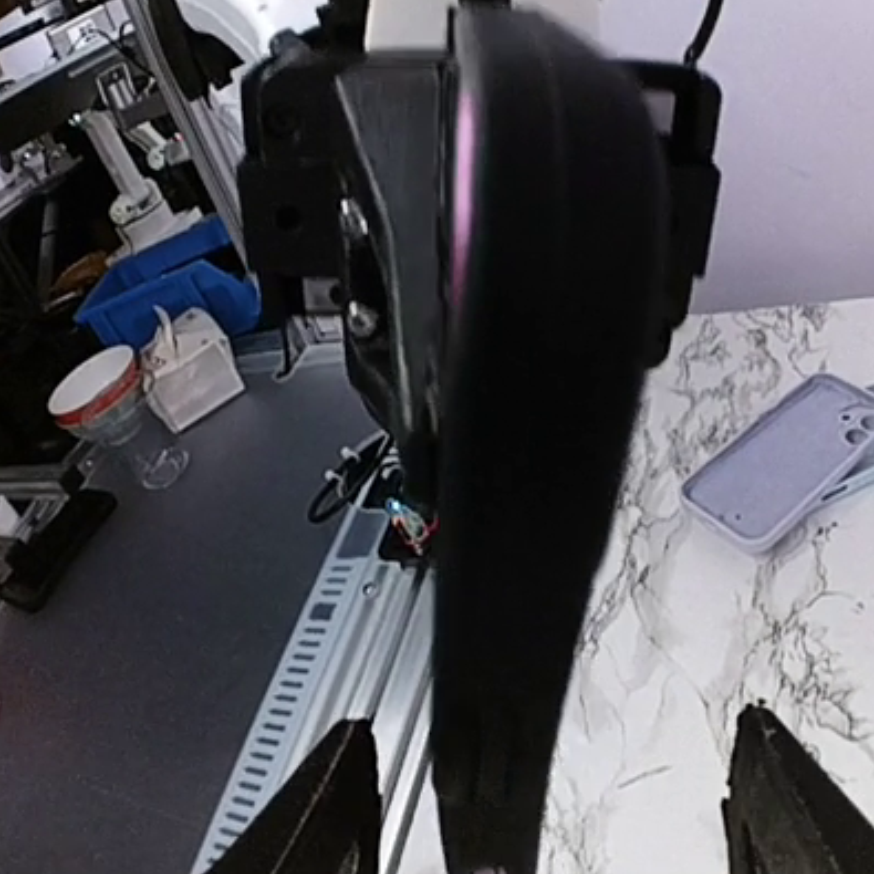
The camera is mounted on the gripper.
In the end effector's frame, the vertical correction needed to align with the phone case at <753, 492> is 184 mm down.
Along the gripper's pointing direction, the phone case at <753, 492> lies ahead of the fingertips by 323 mm.
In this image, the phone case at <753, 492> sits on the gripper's right.
